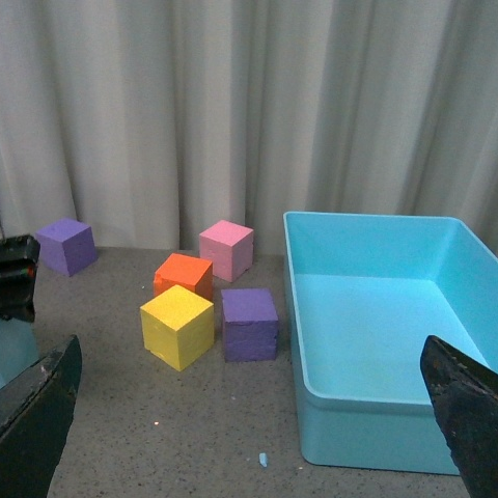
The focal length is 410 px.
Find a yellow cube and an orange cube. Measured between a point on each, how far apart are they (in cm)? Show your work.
Yellow cube: pixel (177, 319), depth ≈ 44.4 cm
Orange cube: pixel (189, 272), depth ≈ 52.1 cm
Gap in the image plane ≈ 4.8 cm
Depth gap = 52.1 − 44.4 = 7.7 cm
Distance = √(gap in the image plane² + depth gap²) = √(4.8² + 7.7²) = 9.1 cm
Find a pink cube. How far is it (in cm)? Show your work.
Location: (225, 243)
Edges: (224, 279), (227, 221)
Apparent size = √((227 − 224)² + (279 − 221)²) = 58 px
Physical size ≈ 9.1 cm
Depth = focal length × physical size / apparent size = 410 × 9.1 / 58 = 64.3 cm
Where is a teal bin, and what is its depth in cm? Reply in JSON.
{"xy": [378, 282], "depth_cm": 61.1}
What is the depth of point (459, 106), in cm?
60.2
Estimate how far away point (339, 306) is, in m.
0.56
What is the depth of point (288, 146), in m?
0.64
